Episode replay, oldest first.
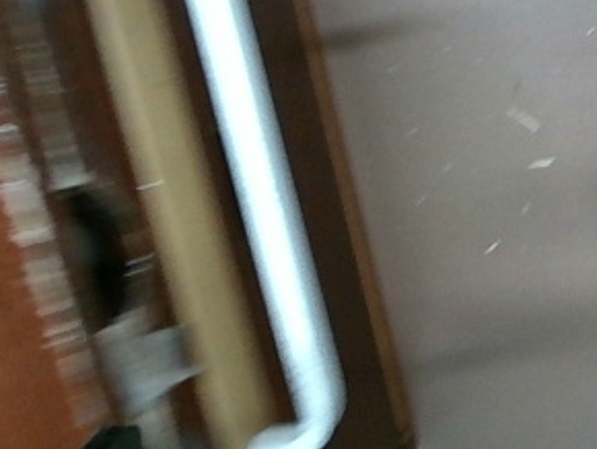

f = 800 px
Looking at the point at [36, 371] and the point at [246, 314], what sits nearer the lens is the point at [36, 371].
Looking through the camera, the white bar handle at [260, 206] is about 23.6 cm away.
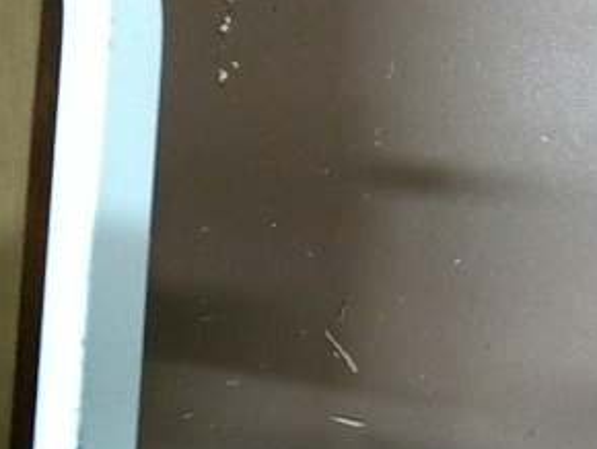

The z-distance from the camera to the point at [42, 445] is 11.7 cm.
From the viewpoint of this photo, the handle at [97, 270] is 11.4 cm away.
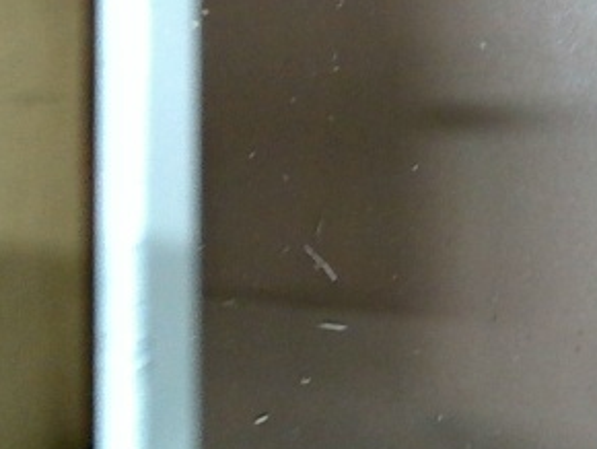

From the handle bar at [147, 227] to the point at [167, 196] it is 0.6 cm.
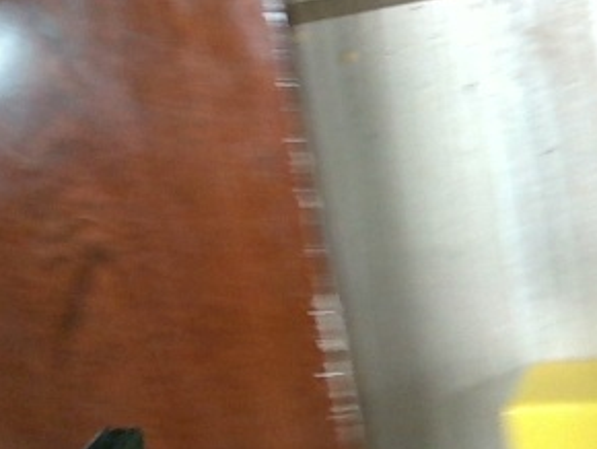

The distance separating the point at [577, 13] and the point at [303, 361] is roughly 17.2 cm.
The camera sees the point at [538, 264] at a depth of 32.2 cm.
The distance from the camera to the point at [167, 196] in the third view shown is 12.1 cm.
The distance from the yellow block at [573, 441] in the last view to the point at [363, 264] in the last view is 10.9 cm.
